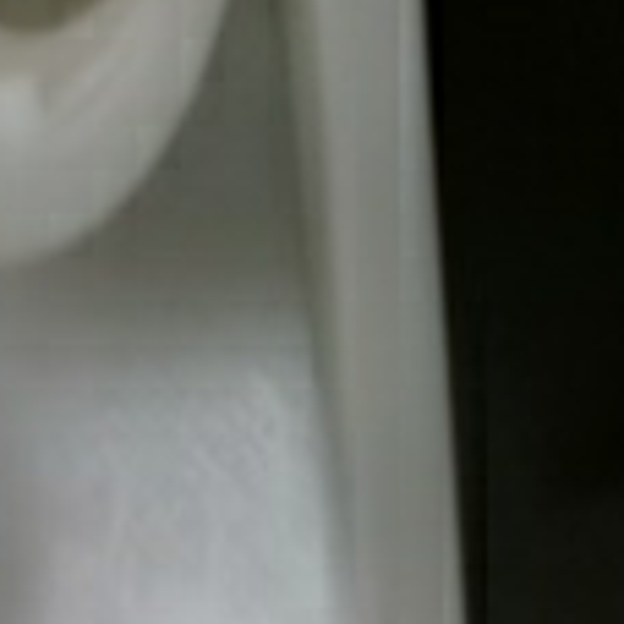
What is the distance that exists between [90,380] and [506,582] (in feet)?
0.139

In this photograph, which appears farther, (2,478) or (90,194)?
(2,478)

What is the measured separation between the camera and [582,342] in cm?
8.1

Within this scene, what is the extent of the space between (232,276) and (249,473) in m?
0.012

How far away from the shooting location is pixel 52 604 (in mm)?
89

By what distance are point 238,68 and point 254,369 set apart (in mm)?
17

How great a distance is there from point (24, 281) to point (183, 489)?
2.0 centimetres

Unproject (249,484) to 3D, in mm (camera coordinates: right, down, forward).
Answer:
(-7, 10, 90)

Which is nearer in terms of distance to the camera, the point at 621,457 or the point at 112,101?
the point at 112,101

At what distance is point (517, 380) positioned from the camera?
8.1 cm

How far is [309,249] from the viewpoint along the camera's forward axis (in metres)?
0.080

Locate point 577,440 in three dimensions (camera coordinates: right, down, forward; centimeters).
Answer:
(2.5, 0.7, 8.3)

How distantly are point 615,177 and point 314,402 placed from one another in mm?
30

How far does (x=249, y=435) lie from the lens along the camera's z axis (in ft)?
0.290

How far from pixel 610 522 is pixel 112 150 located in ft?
0.177

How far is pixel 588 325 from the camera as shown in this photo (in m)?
0.081

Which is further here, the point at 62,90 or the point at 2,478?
the point at 2,478

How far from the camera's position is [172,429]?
0.087 metres

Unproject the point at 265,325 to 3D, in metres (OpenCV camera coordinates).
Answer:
(-0.005, 0.001, 0.086)

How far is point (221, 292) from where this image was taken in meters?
0.085

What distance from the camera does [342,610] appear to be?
0.091 meters
